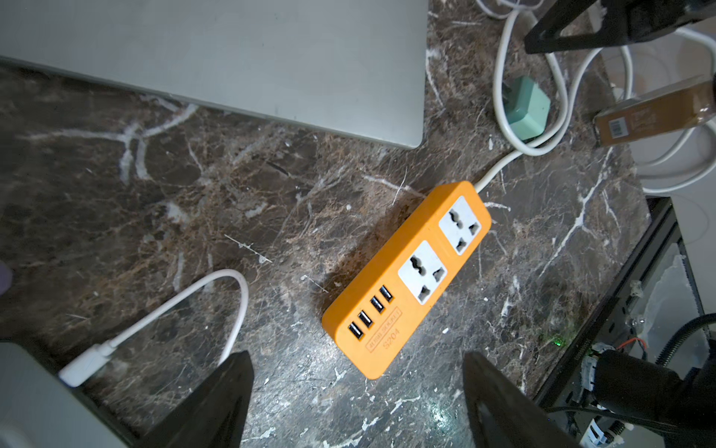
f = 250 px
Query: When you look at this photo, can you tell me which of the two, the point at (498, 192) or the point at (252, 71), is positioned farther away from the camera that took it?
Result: point at (498, 192)
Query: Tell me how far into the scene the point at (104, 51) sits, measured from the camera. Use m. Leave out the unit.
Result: 0.134
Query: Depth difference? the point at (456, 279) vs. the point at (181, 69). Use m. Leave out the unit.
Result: 0.093
